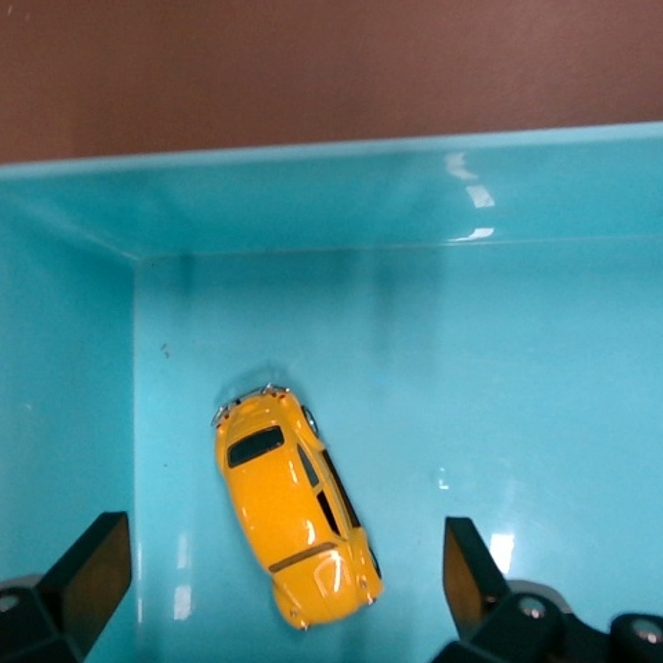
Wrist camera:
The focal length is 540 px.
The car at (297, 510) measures 4.7 centimeters across.
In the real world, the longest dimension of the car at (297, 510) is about 10.3 centimeters.
